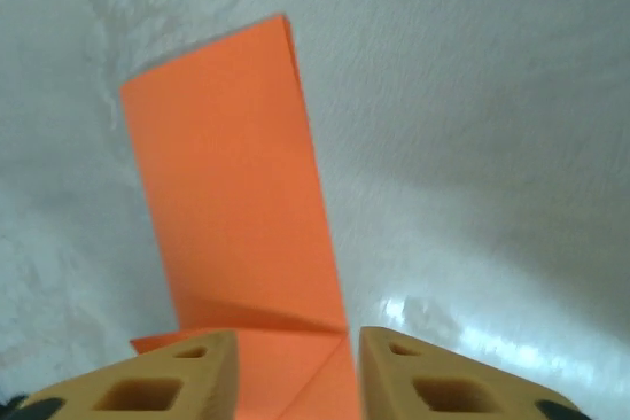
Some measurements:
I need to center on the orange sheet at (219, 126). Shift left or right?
Left
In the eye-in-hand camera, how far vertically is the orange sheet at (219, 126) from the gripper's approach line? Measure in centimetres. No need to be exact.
2cm up
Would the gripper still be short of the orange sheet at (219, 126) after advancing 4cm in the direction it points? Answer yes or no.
Yes
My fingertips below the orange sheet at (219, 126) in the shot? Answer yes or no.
Yes
